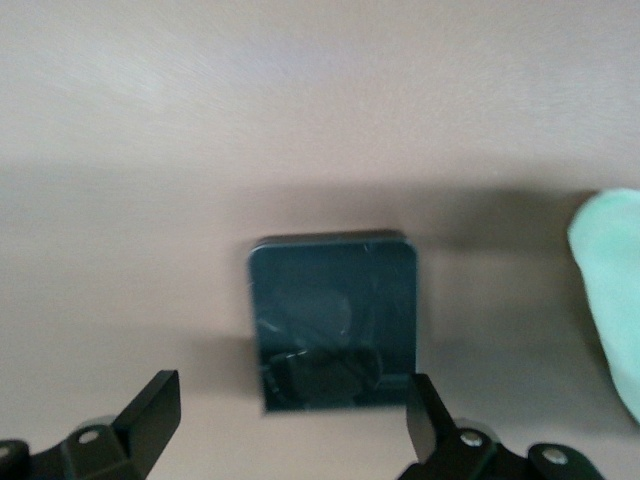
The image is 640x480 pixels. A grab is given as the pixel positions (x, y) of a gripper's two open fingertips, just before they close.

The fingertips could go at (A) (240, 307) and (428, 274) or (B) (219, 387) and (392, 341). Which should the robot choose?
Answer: A

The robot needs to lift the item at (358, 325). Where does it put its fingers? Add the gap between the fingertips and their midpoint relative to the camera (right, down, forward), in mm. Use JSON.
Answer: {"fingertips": [[241, 329], [428, 320]], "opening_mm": 90, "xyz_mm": [6, 40, 187]}

